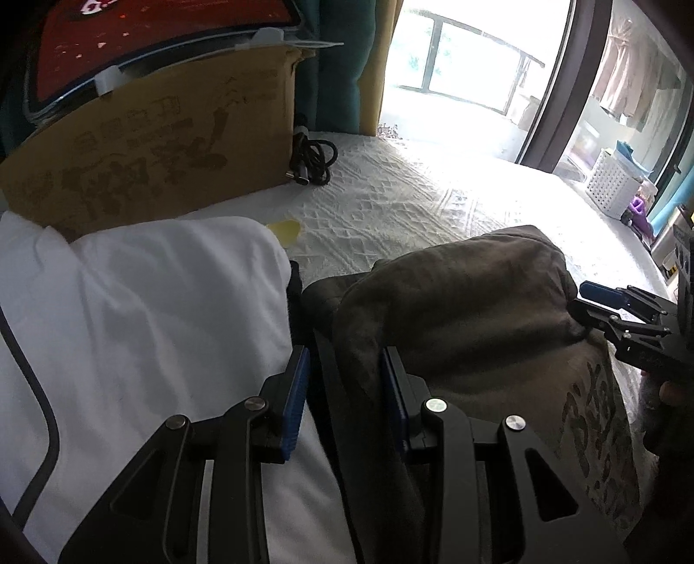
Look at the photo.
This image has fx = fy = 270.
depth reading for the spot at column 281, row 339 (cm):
11.7
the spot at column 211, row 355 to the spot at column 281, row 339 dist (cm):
3.3
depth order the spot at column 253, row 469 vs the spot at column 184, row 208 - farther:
spot at column 184, row 208
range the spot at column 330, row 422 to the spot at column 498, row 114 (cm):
222.1
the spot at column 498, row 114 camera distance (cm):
144.0
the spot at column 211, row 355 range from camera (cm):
10.6
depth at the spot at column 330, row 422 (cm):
11.4
